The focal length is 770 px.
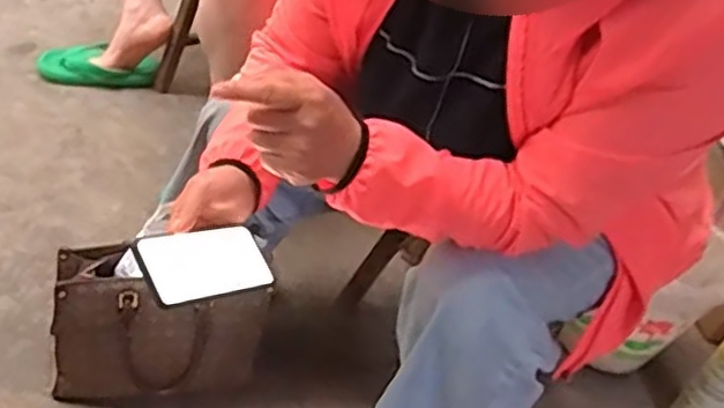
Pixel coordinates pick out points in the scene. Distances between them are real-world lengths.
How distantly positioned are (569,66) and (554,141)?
0.221ft

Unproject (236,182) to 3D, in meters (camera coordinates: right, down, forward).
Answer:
(-0.132, -0.023, 0.797)

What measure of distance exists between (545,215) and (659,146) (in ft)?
0.334

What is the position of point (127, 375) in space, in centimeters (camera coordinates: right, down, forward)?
(-33.3, 24.3, 104.7)

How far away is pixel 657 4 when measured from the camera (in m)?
0.642

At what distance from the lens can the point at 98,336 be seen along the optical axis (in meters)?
0.986

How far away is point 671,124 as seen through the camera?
67.2 cm

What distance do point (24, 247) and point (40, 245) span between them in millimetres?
29

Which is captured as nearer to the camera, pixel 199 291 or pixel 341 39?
pixel 199 291

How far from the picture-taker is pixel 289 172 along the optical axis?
649 millimetres

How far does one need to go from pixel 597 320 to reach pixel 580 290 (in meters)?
0.083

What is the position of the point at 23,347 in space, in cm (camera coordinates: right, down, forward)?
(-52.5, 22.1, 111.5)

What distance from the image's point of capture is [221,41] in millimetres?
1125

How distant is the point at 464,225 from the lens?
2.399 ft

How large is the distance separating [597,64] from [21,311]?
0.918m

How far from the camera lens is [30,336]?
1134 mm

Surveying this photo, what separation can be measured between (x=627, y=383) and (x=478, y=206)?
750 millimetres

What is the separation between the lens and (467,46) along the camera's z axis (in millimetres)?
750

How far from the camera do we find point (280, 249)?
55.08 inches
